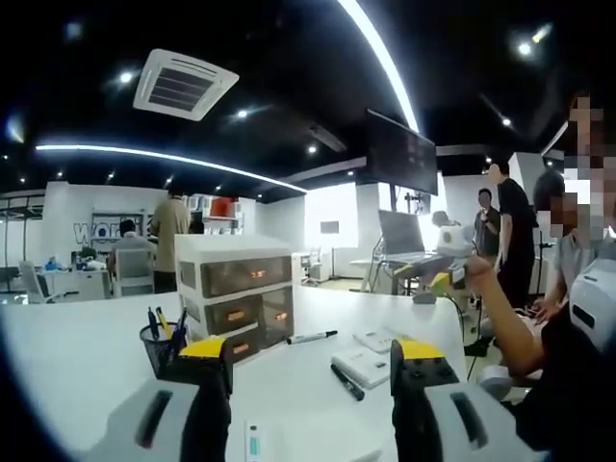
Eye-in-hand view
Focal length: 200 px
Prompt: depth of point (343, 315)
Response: 2.0 feet.

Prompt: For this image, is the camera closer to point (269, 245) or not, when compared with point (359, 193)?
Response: Yes.

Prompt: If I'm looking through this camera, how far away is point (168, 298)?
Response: 2.3 feet.

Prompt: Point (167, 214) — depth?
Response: 4.9 feet.

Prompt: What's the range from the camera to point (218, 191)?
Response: 16.9 feet.

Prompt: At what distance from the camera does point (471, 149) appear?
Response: 8.6 feet.

